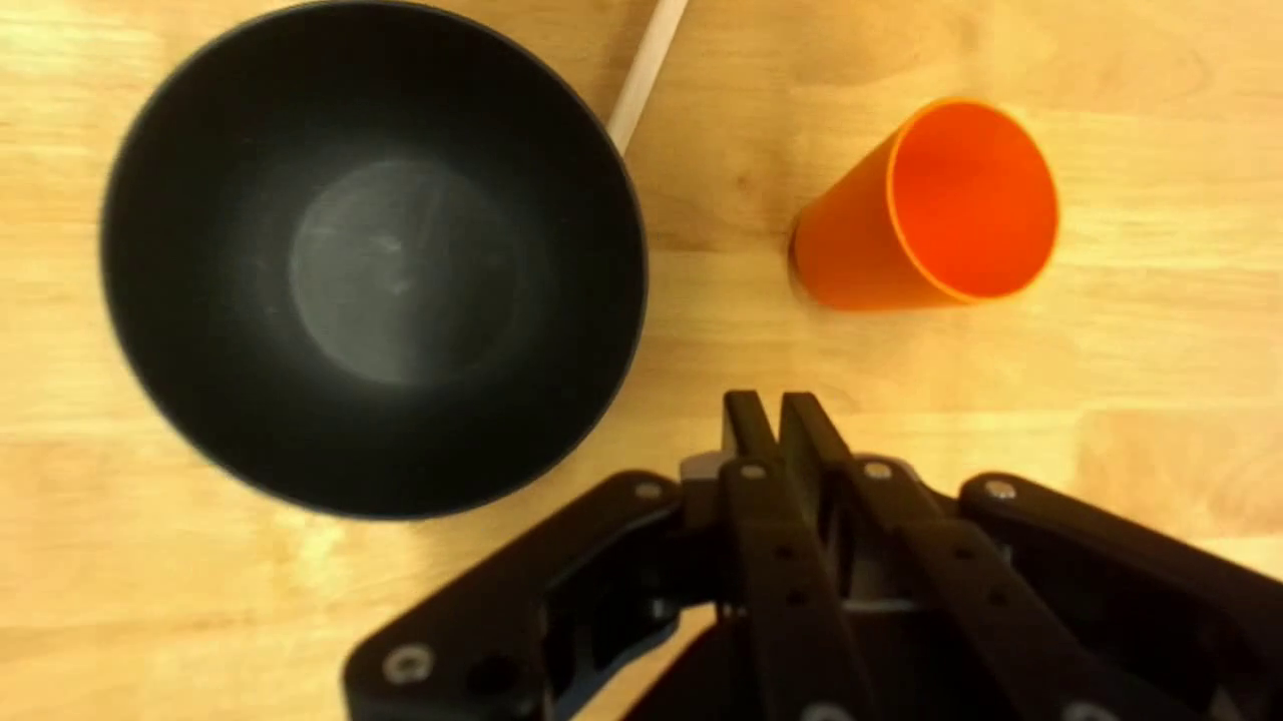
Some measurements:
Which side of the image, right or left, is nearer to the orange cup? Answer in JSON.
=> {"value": "right"}
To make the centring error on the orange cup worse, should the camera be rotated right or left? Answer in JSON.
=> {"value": "left"}
